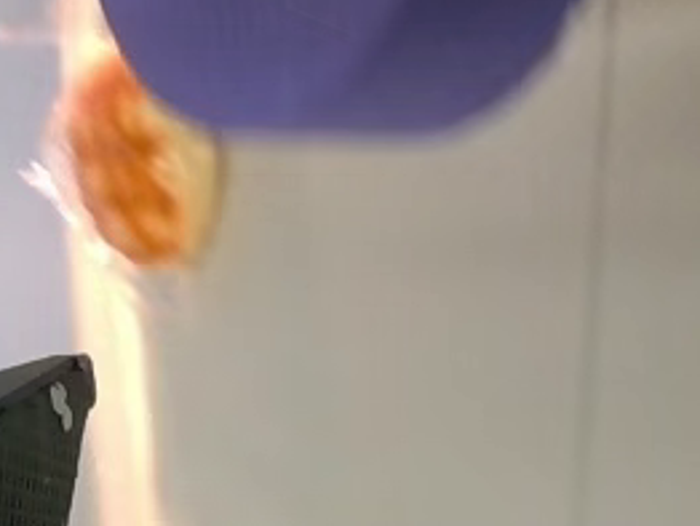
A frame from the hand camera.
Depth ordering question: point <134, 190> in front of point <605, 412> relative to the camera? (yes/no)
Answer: no
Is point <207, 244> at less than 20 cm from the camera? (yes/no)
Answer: no
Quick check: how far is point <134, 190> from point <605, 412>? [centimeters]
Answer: 23.3 cm
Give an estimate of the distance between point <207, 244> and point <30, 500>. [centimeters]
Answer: 35.3 cm
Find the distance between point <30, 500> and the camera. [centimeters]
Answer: 8.5 cm
